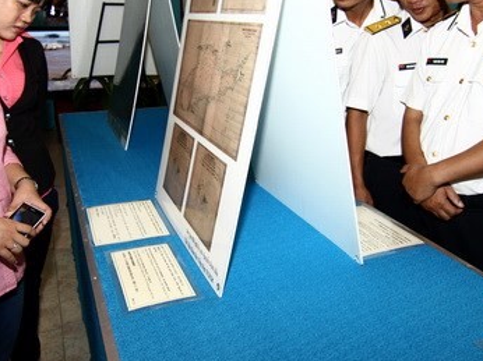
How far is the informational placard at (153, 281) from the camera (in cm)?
106.4
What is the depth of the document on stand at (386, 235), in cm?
125.2
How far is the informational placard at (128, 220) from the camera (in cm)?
132.8
